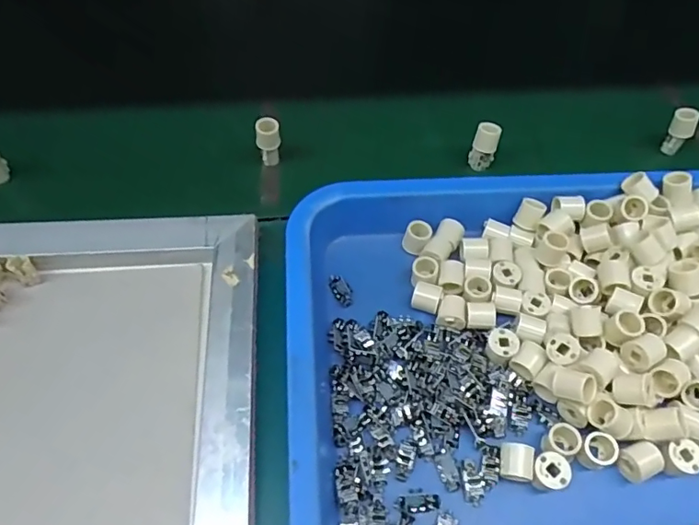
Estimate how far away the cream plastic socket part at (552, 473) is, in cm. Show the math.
Edge pixels: (533, 471), (572, 471)
Actual size ≈ 2.3 cm
Apparent size = 572 - 533 = 39 px
Focal length ≈ 520 px
Distance from the camera = focal length × actual size / apparent size = 520 × 2.3 / 39 = 30.7 cm
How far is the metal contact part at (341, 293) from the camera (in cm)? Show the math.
Edge pixels: (333, 275), (349, 306)
Actual size ≈ 2.5 cm
Apparent size = √((349 - 333)² + (306 - 275)²) = 35 px
Distance from the camera = focal length × actual size / apparent size = 520 × 2.5 / 35 = 37.1 cm
